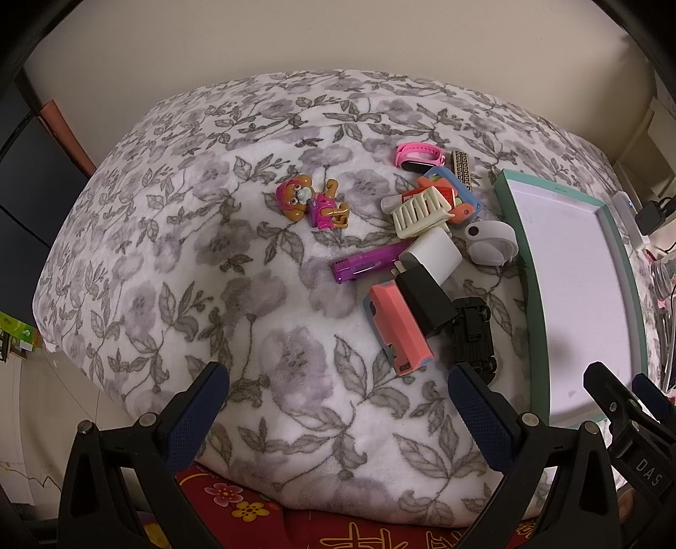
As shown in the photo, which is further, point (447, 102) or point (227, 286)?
point (447, 102)

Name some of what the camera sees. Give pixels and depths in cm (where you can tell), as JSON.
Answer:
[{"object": "pink toy dog", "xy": [313, 201], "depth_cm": 23.2}, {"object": "salmon case", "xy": [397, 330], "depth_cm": 17.6}, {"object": "red patterned cloth", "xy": [262, 511]}, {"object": "pink wristband", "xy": [418, 155], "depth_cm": 28.8}, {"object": "white charger", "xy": [431, 256], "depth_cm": 20.2}, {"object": "purple lighter", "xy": [366, 265], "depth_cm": 22.7}]

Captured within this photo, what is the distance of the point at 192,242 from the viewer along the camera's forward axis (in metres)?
0.263

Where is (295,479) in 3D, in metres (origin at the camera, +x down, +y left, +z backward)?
(0.155, 0.033, -0.169)

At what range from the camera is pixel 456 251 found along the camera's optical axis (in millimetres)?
208

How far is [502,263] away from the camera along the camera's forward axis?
0.721 ft

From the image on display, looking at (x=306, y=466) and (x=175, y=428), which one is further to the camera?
(x=306, y=466)

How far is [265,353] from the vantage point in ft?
0.697

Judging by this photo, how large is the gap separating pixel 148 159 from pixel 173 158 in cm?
8.9

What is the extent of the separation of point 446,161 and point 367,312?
0.224 m

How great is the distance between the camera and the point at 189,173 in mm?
300

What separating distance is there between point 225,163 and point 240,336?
0.792 feet

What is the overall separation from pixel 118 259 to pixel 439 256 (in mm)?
398

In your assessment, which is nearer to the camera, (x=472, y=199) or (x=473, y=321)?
(x=473, y=321)

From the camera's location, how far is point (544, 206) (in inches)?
9.78

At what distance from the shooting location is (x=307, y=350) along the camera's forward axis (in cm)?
21.1

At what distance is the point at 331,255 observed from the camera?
0.243 m

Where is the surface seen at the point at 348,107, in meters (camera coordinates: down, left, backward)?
(-0.290, -0.019, -0.337)
